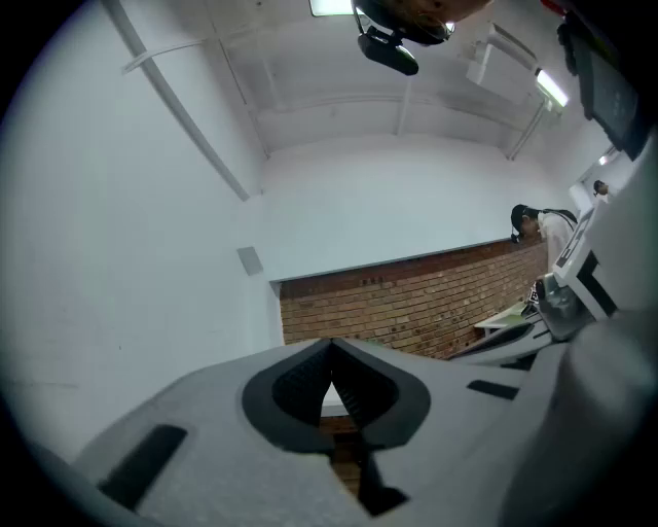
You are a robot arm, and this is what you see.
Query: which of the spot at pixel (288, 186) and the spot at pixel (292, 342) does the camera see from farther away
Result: the spot at pixel (288, 186)
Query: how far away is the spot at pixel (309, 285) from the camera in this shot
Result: 1.30 meters
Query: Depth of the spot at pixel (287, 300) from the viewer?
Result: 1.27 meters
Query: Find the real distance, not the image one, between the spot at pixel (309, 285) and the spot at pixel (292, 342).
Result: 0.49 meters
